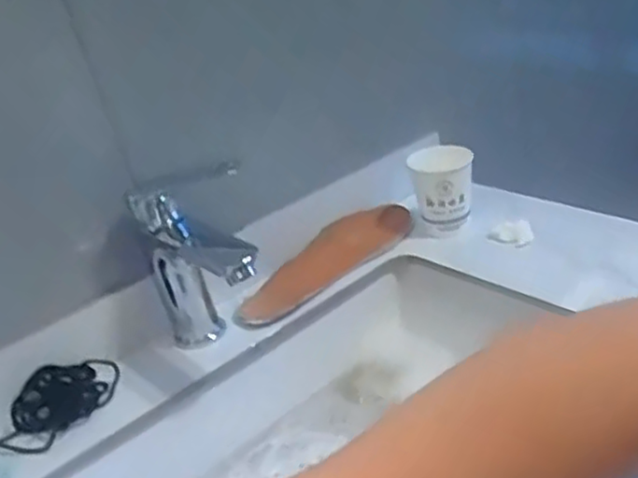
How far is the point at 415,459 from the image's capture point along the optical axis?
28.9 cm

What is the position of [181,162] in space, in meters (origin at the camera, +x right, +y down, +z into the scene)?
(-0.195, -0.109, 1.026)

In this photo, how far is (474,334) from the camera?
68.2cm

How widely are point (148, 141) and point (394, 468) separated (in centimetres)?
79.9

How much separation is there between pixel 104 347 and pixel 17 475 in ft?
0.443

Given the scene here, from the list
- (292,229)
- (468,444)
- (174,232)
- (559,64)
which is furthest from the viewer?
(559,64)

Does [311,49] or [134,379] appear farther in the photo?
[311,49]

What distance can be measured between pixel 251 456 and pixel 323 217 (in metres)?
0.305

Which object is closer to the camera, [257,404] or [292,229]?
[257,404]

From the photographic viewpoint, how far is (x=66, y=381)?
2.070 feet

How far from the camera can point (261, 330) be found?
0.657 meters

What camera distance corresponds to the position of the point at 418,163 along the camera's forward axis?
737 millimetres

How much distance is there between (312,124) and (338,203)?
0.521 ft

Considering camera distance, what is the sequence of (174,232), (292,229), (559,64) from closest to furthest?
(174,232), (292,229), (559,64)

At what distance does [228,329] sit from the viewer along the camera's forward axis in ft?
2.230

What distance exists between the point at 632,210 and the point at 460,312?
4.333 ft

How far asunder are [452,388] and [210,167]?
779mm

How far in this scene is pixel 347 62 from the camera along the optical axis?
0.881 metres

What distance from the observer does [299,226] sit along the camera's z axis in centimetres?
82.3

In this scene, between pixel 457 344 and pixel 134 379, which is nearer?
pixel 134 379

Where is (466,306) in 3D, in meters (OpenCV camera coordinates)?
(0.153, 0.070, 0.687)

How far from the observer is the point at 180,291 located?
0.654 metres

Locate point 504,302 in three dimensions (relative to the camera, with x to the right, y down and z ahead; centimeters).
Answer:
(18.2, 6.2, 64.4)
